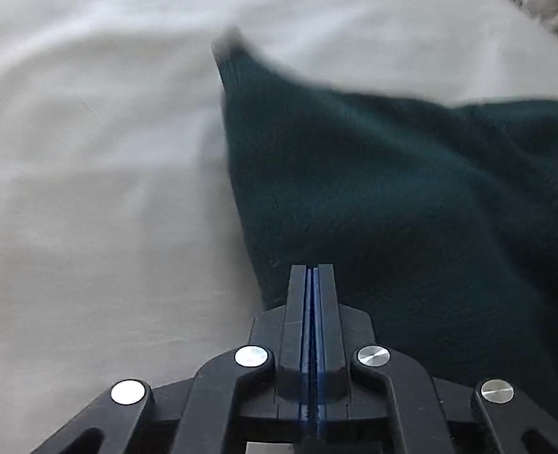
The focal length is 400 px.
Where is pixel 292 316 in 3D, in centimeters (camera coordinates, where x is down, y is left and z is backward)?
(2.3, -0.3, -9.8)

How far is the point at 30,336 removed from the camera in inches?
6.28

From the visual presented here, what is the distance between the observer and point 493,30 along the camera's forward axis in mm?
502

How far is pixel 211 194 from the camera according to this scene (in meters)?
0.227

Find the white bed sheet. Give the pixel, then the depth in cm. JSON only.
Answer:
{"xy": [33, 113], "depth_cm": 22.4}

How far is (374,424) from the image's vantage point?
7.0cm

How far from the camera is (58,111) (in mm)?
230

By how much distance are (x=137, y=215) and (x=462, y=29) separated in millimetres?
498

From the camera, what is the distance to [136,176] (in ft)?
0.726

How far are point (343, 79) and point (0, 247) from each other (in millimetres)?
288

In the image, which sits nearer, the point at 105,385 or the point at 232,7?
the point at 105,385

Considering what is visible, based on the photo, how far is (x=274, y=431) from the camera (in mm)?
73

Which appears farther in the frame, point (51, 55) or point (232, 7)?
point (232, 7)

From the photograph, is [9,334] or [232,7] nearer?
[9,334]

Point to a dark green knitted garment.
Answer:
(426, 202)

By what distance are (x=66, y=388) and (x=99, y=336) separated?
0.032 meters

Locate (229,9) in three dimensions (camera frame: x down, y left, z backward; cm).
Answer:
(-21.1, 5.3, -34.3)

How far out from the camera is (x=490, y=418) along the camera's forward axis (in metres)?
0.059

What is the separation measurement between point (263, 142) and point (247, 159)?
1.3 centimetres
